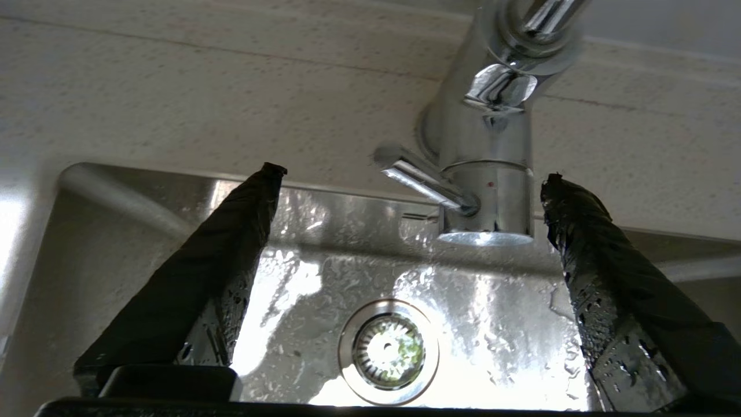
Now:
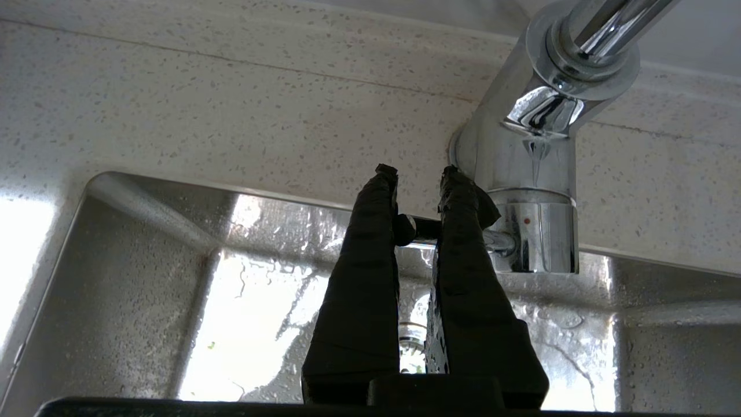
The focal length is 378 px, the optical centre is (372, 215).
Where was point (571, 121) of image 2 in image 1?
[525, 96]
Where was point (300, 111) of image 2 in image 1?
[270, 95]
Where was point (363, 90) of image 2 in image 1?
[331, 73]
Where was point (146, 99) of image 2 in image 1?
[114, 89]
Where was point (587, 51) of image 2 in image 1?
[533, 28]
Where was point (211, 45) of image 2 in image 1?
[177, 32]
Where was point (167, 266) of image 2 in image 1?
[148, 256]
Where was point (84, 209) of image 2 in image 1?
[58, 202]
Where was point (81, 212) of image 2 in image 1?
[55, 204]
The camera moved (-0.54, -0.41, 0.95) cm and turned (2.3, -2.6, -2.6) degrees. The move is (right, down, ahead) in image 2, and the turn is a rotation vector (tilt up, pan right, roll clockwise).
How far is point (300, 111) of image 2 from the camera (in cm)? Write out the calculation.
Same point in image 1: (270, 95)
Lens distortion: small
Corrected for the turn = (270, 95) rotated by (-2.3, 2.6, 2.6) degrees = (294, 109)
Parallax in x = 294 - 300 = -6 px, too small to triangulate
Depth: about 24.1 cm
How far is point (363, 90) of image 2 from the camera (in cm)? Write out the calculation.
Same point in image 1: (331, 73)
Lens distortion: small
Corrected for the turn = (331, 73) rotated by (-2.3, 2.6, 2.6) degrees = (355, 89)
Parallax in x = 355 - 363 = -8 px, too small to triangulate
Depth: about 24.3 cm
